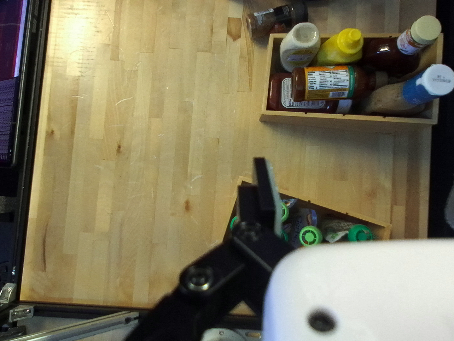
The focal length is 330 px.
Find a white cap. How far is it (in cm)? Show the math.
Location: (438, 78)
Edge pixels: (425, 70), (452, 89)
Apparent span = sqrt((452 - 425)^2 + (89 - 70)^2) = 33 px
Actual span: about 4.3 cm
Depth = focal length * actual span / apparent span = 330 * 4.3 / 33 = 43.0 cm
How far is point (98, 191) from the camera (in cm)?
63.8
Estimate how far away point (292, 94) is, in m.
0.571
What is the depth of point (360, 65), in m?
0.541
